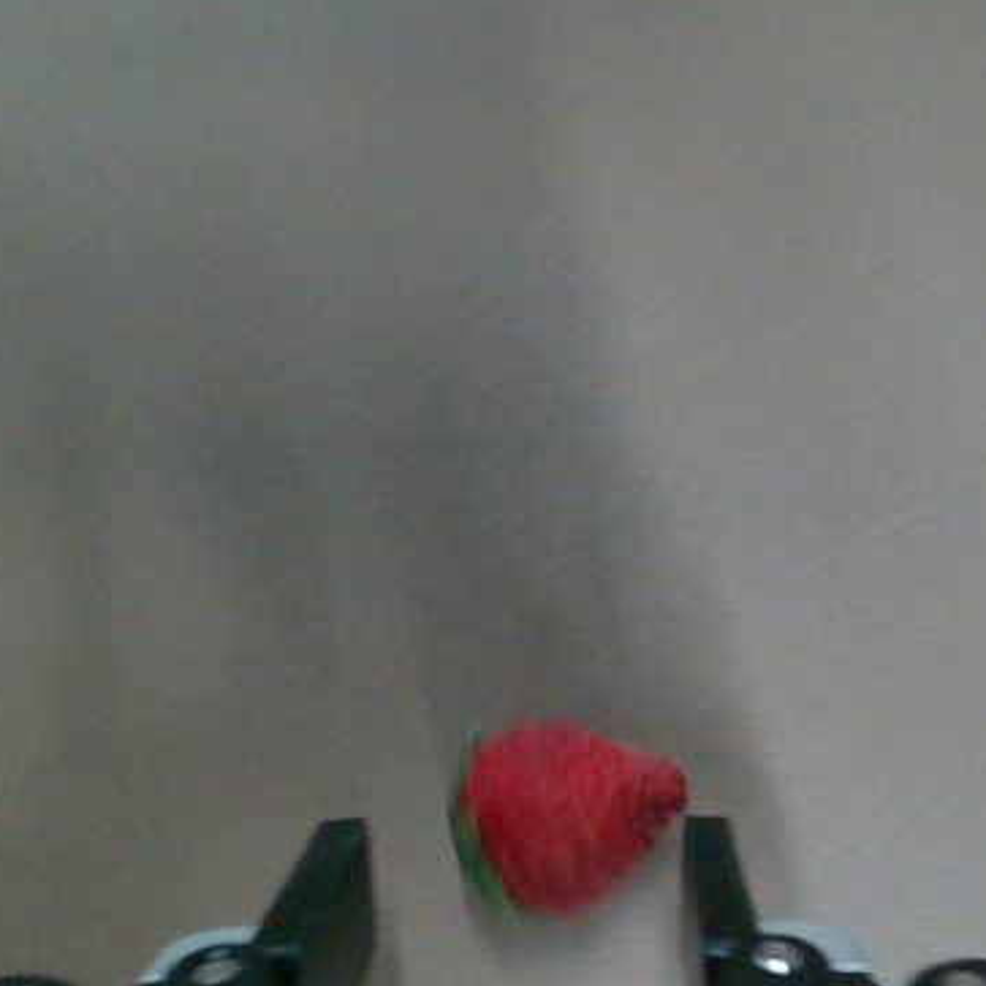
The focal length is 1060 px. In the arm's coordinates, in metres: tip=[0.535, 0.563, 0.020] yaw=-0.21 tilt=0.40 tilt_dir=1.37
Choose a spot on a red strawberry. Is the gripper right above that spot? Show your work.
Red strawberry: at (563, 805)
Where the gripper would land: (529, 897)
Offset right in the picture ~ 0.005 m
Offset up in the picture ~ 0.014 m
Picture right, in the arm's axes = (cos(yaw), sin(yaw)) = (cos(-0.21), sin(-0.21)) = (0.978, -0.208)
Picture up, in the arm's axes = (-sin(yaw), cos(yaw)) = (0.208, 0.978)
Move = offset right * picture right + offset up * picture up = 0.005 * (0.978, -0.208) + 0.014 * (0.208, 0.978) = (0.008, 0.013) m
New position = tip + move = (0.535, 0.563) + (0.008, 0.013) = (0.543, 0.576) m
Length of the move = sqrt(0.008**2 + 0.013**2) = 0.015 m
Lined up (within 0.02 m)? 0.015 < 0.02, so yes
